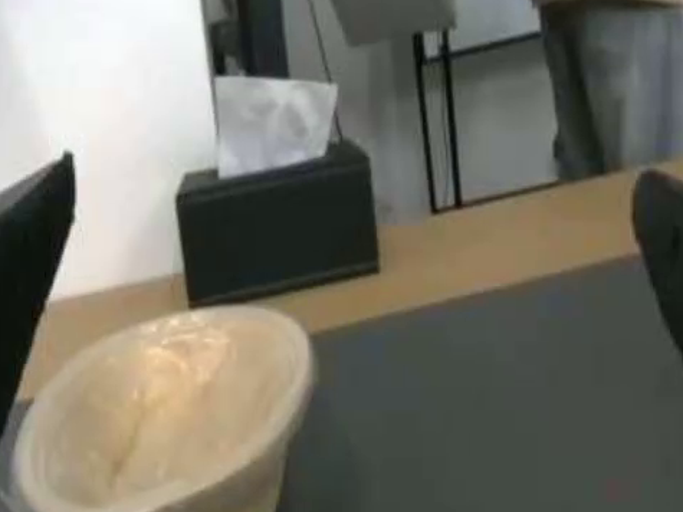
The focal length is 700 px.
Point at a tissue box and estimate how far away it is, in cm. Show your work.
Location: (286, 229)
Opposite edges: (181, 245), (372, 204)
Apparent size = √((372 − 181)² + (245 − 204)²) = 195 px
Physical size ≈ 19.6 cm
Distance = focal length × physical size ÷ apparent size = 700 × 19.6 ÷ 195 = 70.4 cm
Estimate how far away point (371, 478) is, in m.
0.414
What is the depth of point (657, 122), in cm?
128.1
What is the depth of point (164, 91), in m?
0.845
